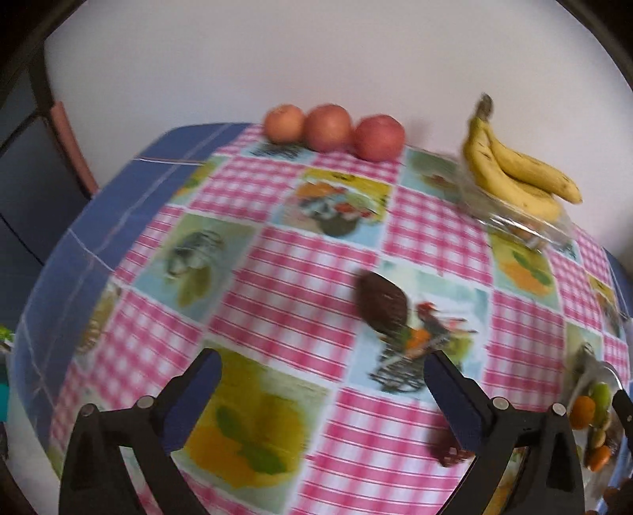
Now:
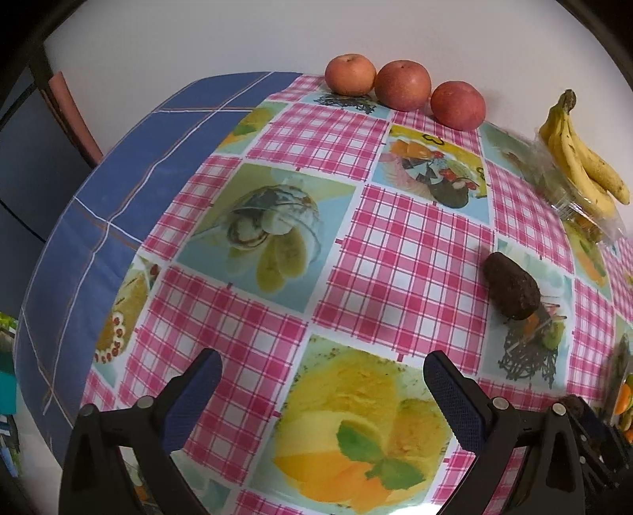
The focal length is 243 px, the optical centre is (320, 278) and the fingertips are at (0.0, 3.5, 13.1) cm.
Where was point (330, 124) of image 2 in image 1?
[254, 175]
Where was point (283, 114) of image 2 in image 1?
[223, 168]
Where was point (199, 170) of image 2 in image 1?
[156, 218]
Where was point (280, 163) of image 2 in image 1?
[209, 213]
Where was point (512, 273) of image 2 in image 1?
[374, 290]
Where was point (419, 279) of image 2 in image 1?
[291, 300]
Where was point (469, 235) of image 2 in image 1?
[348, 259]
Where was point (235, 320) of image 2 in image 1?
[162, 327]
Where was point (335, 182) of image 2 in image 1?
[242, 225]
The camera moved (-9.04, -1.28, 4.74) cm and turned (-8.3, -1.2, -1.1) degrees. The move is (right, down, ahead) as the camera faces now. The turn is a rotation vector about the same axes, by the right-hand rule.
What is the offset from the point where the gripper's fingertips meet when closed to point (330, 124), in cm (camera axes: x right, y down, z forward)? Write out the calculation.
Same point in image 1: (254, 175)
Lens distortion: too large to triangulate
Depth ≈ 22.7 cm
Right of the camera ≈ 1.1 cm
Down from the camera ≈ -16.7 cm
Offset = (right, down, depth) - fingertips = (1.1, -16.7, 22.7) - (0.0, 3.5, 13.1) = (1.1, -20.2, 9.6) cm
Between the fingers? no
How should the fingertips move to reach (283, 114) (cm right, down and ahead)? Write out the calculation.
Same point in image 1: (223, 168)
Lens distortion: too large to triangulate
Depth ≈ 23.9 cm
Right of the camera ≈ -4.3 cm
Down from the camera ≈ -19.5 cm
Offset = (right, down, depth) - fingertips = (-4.3, -19.5, 23.9) - (0.0, 3.5, 13.1) = (-4.3, -23.0, 10.8) cm
Between the fingers? no
